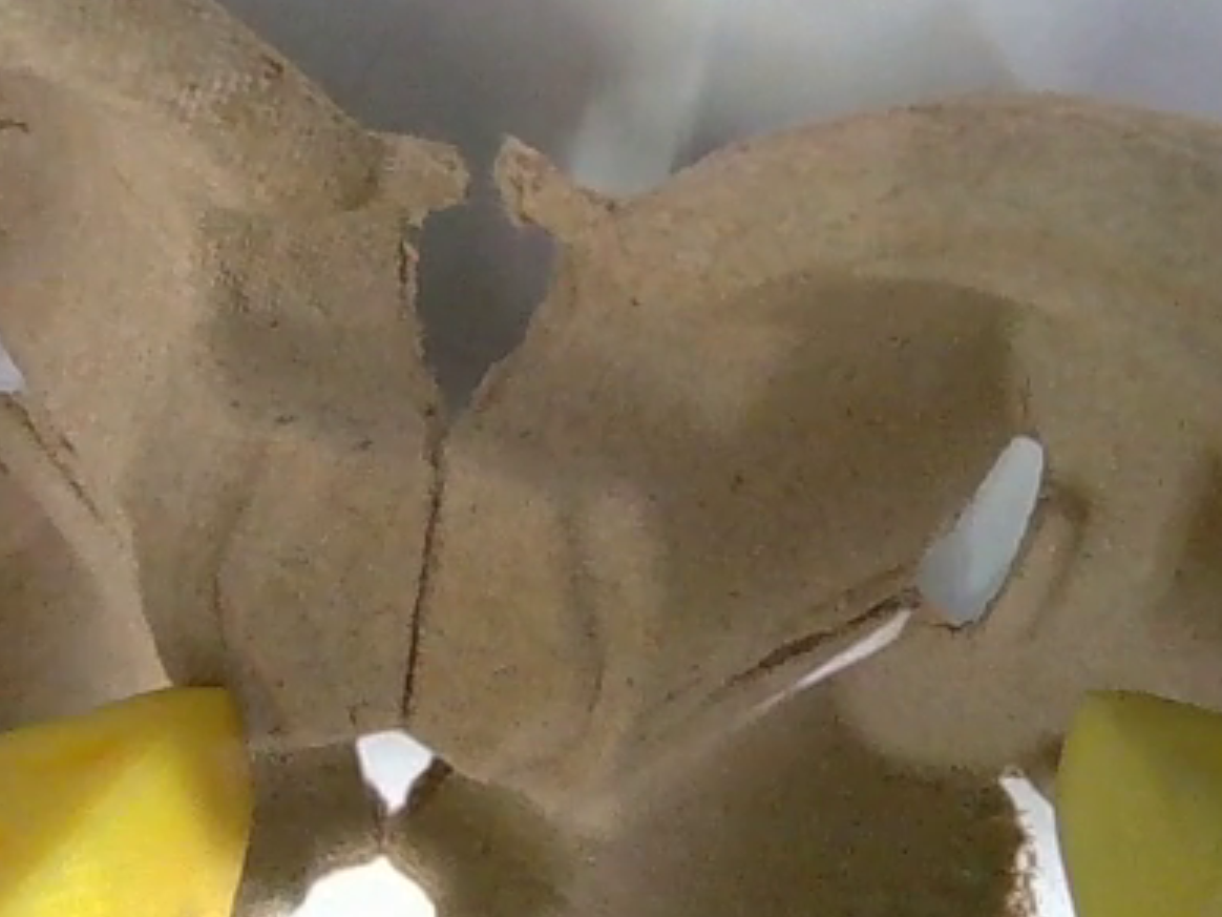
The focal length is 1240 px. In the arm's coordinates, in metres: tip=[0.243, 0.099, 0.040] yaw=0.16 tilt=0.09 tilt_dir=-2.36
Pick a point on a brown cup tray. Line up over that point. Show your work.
Brown cup tray: pixel (647, 502)
Going straight down, the gripper lands at: (657, 754)
Gap right in the picture ~ -0.001 m
Gap up in the picture ~ 0.021 m
Picture right, in the arm's axes = (cos(yaw), sin(yaw)) = (cos(0.16), sin(0.16)) = (0.987, 0.159)
Picture up, in the arm's axes = (-sin(yaw), cos(yaw)) = (-0.159, 0.987)
Move = gap right * picture right + gap up * picture up = -0.001 * (0.987, 0.159) + 0.021 * (-0.159, 0.987) = (-0.004, 0.021) m
Goal = tip + move = (0.243, 0.099) + (-0.004, 0.021) = (0.239, 0.120) m
Distance to move = sqrt((-0.004)**2 + 0.021**2) = 0.021 m
Lined up before moving (within 0.02 m)? 0.021 >= 0.02, so no
